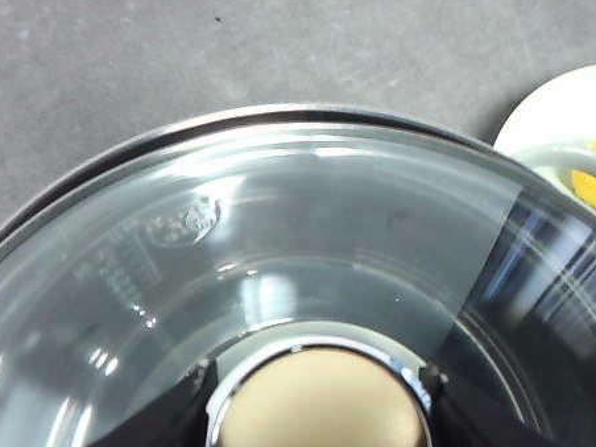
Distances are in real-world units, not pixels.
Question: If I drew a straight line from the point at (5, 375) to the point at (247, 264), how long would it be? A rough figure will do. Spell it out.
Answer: seven centimetres

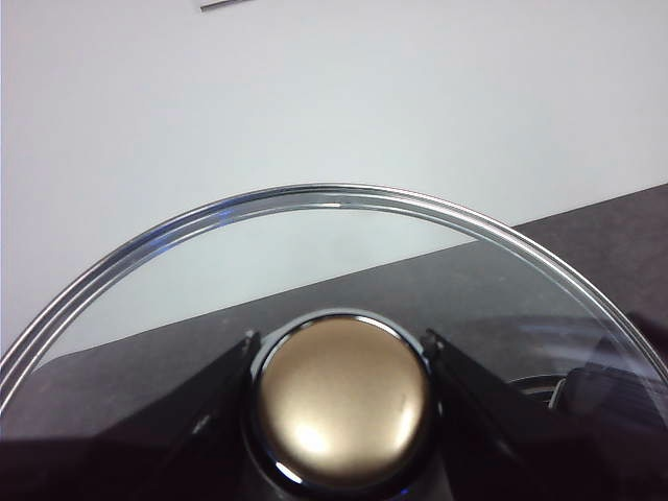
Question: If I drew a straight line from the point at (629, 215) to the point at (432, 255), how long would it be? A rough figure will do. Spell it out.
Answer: thirty-eight centimetres

